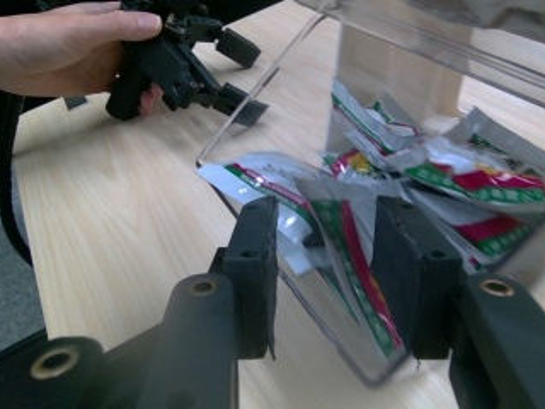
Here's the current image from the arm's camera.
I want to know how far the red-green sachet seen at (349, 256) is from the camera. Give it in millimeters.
133
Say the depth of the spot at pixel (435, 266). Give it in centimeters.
7.1
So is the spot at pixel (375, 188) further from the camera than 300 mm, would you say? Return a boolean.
False
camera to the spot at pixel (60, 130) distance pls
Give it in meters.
0.371
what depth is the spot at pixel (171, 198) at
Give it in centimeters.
28.0
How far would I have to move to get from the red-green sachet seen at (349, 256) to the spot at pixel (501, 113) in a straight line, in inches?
8.7
